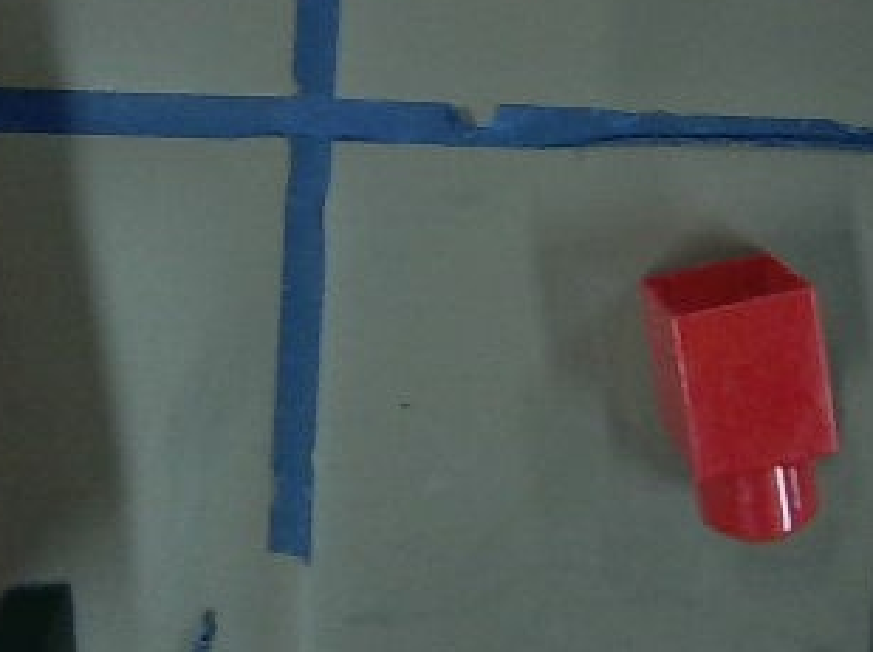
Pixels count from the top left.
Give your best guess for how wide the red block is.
Roughly 1.4 inches.

